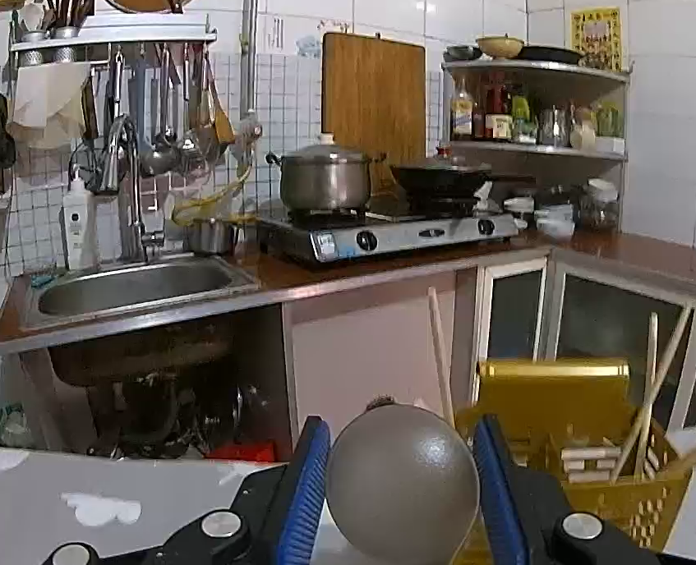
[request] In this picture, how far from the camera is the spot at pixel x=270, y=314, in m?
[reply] 1.120 metres.
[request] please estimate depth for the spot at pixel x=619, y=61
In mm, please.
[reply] 1714 millimetres.
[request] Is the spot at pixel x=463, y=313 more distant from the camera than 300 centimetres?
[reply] No.
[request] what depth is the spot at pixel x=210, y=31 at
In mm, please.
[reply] 1321 millimetres.
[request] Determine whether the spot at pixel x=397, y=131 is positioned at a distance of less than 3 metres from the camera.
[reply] Yes.
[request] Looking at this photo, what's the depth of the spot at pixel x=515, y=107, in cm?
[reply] 183.4 centimetres.
